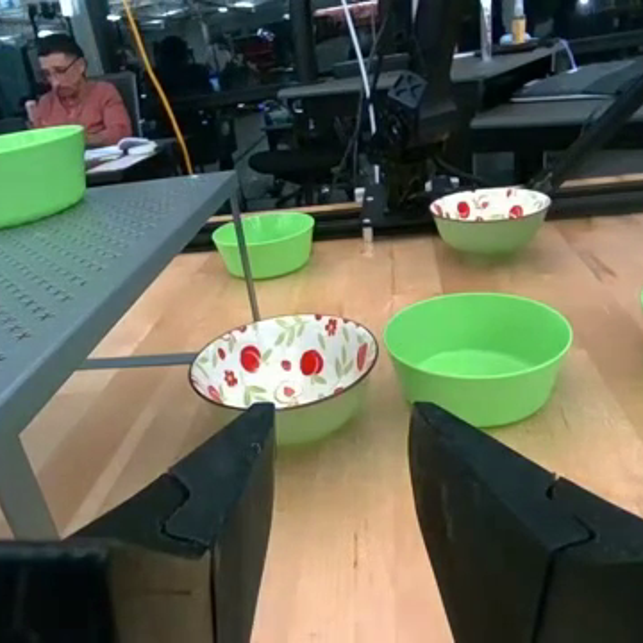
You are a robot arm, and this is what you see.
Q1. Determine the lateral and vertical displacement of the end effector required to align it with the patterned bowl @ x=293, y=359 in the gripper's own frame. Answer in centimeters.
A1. left: 1.0 centimeters / down: 11.2 centimeters

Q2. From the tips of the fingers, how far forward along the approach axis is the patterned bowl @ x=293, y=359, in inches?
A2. 11.7 inches

